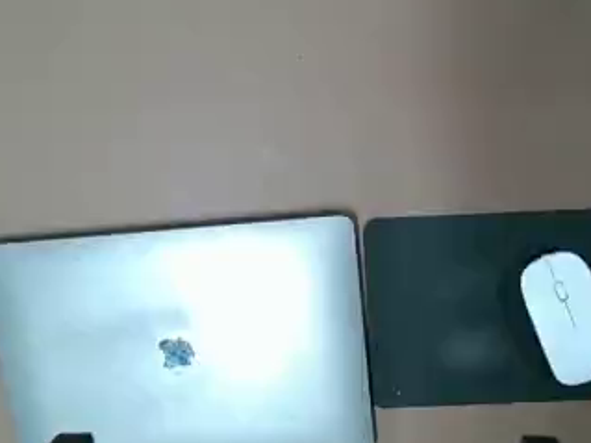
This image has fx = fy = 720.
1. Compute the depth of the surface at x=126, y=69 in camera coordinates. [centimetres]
56.1 centimetres
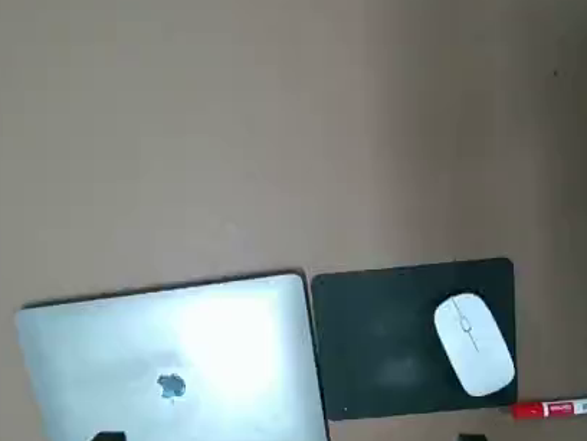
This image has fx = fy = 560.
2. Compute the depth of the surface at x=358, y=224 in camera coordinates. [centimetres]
56.1 centimetres
